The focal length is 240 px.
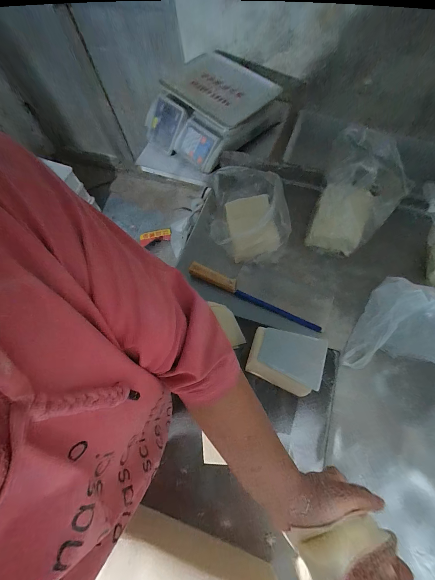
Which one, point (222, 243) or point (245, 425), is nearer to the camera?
point (245, 425)

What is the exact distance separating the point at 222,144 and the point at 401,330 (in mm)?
644

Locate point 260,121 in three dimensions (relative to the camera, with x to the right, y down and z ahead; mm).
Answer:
(125, -483, 698)

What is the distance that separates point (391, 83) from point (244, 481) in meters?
1.118

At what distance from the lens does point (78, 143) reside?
167.9 centimetres

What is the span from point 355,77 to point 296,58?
19.9 cm

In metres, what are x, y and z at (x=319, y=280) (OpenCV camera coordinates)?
(0.232, -0.021, 0.555)

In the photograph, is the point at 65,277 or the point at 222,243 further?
the point at 222,243

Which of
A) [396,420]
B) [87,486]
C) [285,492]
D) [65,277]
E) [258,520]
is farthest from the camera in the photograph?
[396,420]

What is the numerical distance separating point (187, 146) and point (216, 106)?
0.543ft

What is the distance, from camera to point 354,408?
45.7 cm

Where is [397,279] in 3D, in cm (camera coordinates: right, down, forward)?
(36.9, -2.1, 49.8)

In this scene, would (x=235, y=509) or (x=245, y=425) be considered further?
(x=235, y=509)

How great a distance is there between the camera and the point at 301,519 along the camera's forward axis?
0.257m

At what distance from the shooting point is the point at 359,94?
2.655 feet

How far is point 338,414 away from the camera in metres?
0.450

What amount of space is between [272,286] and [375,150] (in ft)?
1.068

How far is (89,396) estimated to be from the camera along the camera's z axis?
16.5 centimetres

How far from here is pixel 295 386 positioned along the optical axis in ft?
1.326

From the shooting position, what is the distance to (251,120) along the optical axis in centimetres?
67.6

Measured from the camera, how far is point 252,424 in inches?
10.66

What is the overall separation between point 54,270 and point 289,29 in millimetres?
970

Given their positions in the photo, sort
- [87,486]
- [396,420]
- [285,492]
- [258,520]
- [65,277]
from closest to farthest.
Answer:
[65,277] → [87,486] → [285,492] → [258,520] → [396,420]
